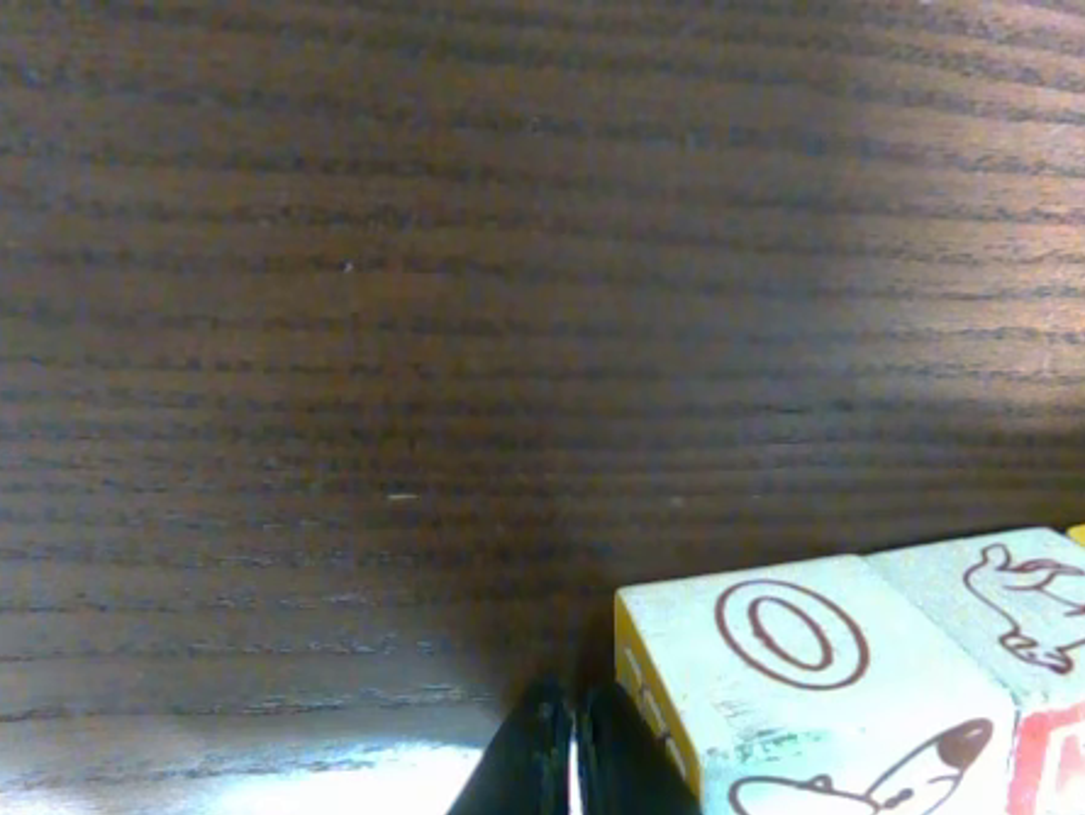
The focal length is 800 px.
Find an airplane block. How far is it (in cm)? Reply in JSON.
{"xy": [830, 721], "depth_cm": 7.3}
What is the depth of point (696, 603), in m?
0.089
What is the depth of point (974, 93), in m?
0.084
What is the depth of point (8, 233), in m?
0.068
